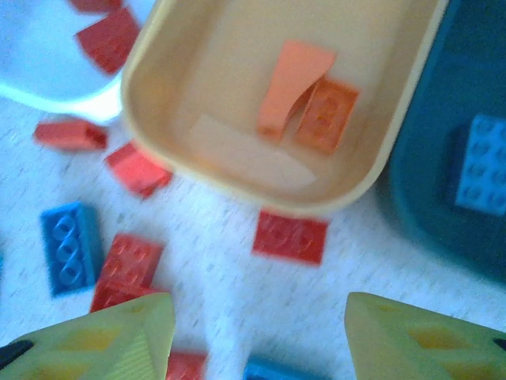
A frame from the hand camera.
Prompt: Should the camera swing left or right to bring the light blue brick at 481,164 toward the centre of the view?
a: right
b: left
Response: a

Prompt: To drag the light blue brick at 481,164 away from the red brick at 290,236, should I pull it rightward in the picture?
a: yes
b: no
Response: a

Prompt: Is a small rightward camera yaw a good way to centre the teal tray at 431,206?
a: no
b: yes
Response: b

Prompt: If the image is read out row by row starting from the top, is the red brick at 290,236 reached after the light blue brick at 481,164?
a: no
b: yes
Response: b

